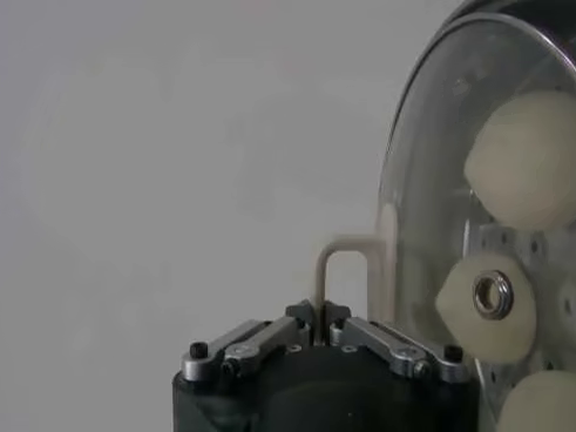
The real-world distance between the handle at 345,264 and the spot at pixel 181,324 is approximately 237 mm.
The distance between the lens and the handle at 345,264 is 540 mm.
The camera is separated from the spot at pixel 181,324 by 518 mm.
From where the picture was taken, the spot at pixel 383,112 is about 579 mm away.
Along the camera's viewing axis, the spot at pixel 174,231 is 536 mm out.
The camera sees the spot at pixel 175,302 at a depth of 522 mm.
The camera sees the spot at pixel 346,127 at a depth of 572 mm.
